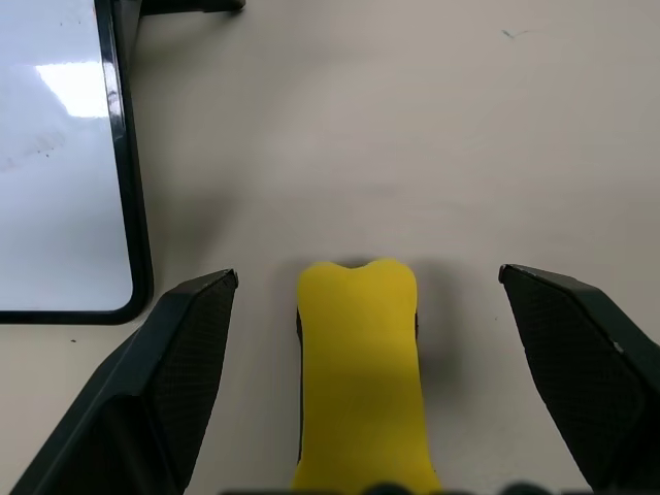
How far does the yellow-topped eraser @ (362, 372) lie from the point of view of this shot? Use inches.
approximately 3.8 in

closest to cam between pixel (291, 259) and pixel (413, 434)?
pixel (413, 434)

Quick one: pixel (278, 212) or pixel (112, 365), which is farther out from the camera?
pixel (278, 212)

